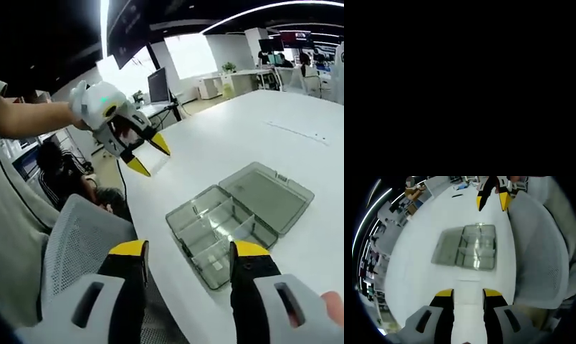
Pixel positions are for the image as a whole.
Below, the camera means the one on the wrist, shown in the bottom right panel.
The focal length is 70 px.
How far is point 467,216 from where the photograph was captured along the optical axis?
1.197 ft

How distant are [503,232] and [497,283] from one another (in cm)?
20.3

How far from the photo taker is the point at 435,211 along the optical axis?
1.683 feet

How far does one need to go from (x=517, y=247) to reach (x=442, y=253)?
303mm

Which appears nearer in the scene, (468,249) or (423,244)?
(468,249)

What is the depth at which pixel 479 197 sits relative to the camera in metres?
0.163

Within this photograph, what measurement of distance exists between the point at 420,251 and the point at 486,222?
1.277ft

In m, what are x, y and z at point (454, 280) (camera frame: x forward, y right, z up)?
(0.254, -0.045, -0.080)

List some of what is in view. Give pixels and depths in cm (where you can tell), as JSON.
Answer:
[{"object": "clear plastic compartment box", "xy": [478, 246]}, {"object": "white mesh chair", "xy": [542, 256]}, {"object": "white table", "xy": [422, 270], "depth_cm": 31.0}]

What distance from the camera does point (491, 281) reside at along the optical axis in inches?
8.66

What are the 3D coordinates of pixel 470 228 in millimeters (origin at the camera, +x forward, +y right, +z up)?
(280, 14, 114)

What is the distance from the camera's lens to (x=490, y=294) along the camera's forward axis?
91mm

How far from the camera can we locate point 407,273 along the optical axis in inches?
13.35

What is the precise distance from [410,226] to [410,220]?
223 mm

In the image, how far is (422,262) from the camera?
0.330 meters

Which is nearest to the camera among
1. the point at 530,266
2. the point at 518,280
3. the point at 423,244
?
the point at 530,266

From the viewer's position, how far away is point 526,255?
208 mm

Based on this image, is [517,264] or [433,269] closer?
[517,264]
